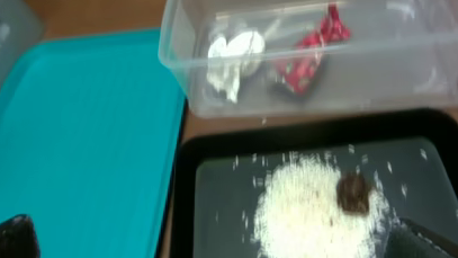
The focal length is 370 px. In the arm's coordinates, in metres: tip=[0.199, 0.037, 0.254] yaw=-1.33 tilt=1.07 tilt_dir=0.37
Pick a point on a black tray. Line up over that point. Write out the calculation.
Black tray: at (429, 125)
Going straight down, the gripper lands: below the picture
Error right in the picture ≈ 0.162 m
Error up in the picture ≈ 0.165 m
Picture right, in the arm's axes = (cos(yaw), sin(yaw)) = (cos(-1.33), sin(-1.33)) = (0.238, -0.971)
Picture up, in the arm's axes = (-sin(yaw), cos(yaw)) = (0.971, 0.238)
Move = error right * picture right + error up * picture up = 0.162 * (0.238, -0.971) + 0.165 * (0.971, 0.238) = (0.199, -0.118) m
New position = tip + move = (0.199, 0.037) + (0.199, -0.118) = (0.398, -0.081) m
Distance to move = sqrt(0.199^2 + (-0.118)^2) = 0.231 m
Lined up already (within 0.02 m)? 0.231 >= 0.02, so no
